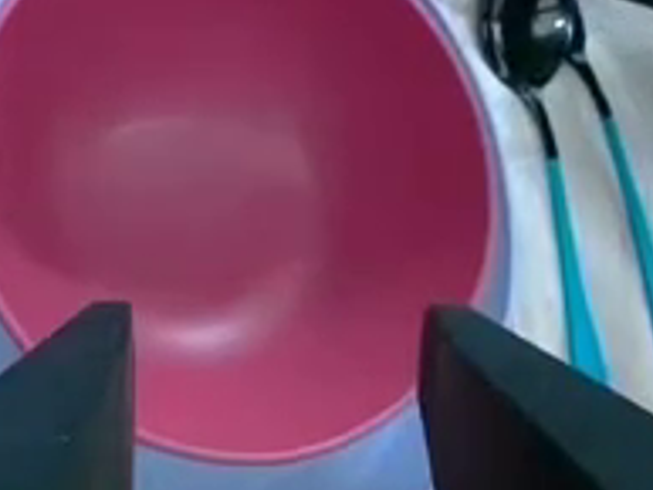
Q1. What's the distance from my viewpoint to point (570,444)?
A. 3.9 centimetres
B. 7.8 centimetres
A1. B

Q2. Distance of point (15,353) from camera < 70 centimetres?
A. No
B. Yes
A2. B

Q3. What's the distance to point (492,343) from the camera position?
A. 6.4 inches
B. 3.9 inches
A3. B

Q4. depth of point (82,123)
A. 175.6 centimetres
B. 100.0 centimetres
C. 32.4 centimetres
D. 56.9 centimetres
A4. C

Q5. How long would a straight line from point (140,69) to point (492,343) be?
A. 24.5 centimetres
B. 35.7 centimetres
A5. A

